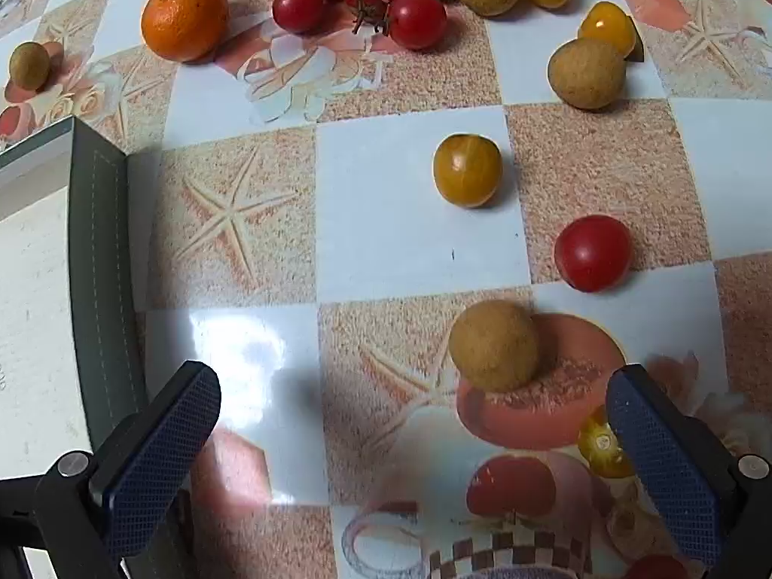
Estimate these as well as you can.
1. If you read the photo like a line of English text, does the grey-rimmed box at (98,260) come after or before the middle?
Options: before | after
before
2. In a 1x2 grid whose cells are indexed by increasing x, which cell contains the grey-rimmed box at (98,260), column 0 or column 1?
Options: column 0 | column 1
column 0
